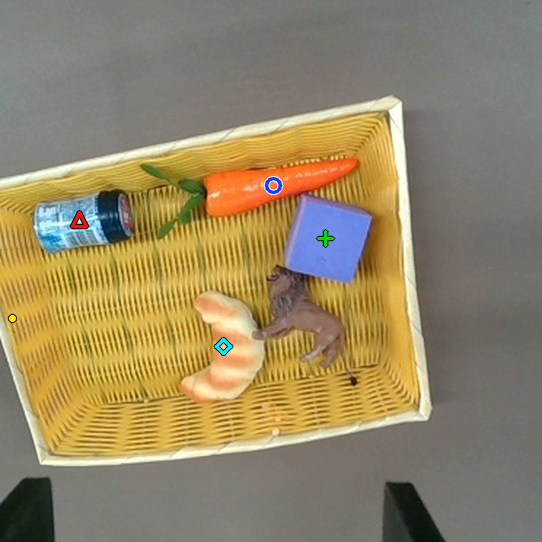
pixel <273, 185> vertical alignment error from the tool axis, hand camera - Up by 4.4 in
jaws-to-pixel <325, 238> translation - Right by 2.7 in; up by 2.6 in; forward by 13.1 in
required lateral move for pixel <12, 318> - Left
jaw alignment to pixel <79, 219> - Left by 5.8 in; up by 3.2 in
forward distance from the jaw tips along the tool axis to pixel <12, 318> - 14.7 in
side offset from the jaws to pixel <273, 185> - Right by 1.0 in
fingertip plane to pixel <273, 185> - 14.1 in
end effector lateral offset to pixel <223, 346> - Left by 0.9 in
